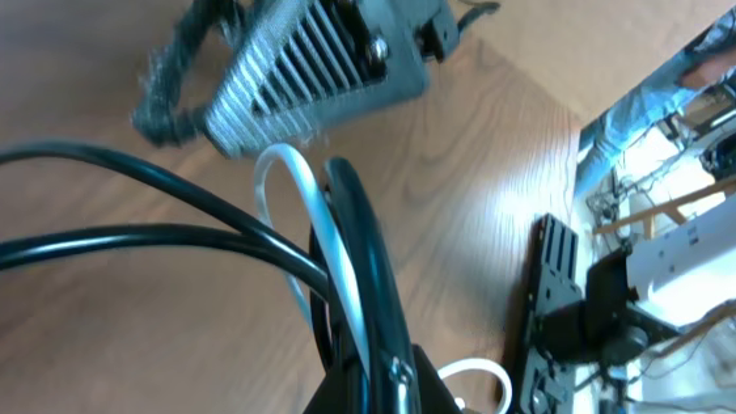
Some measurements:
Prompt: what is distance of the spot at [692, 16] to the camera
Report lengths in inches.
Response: 27.1 in

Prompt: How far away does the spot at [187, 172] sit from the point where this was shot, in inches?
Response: 16.2 in

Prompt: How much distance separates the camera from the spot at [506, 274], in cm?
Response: 54.0 cm

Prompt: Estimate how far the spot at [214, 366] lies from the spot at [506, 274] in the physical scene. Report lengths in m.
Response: 0.364 m

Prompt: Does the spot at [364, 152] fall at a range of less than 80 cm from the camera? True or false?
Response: true

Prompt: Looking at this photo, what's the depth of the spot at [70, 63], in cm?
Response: 41.3 cm

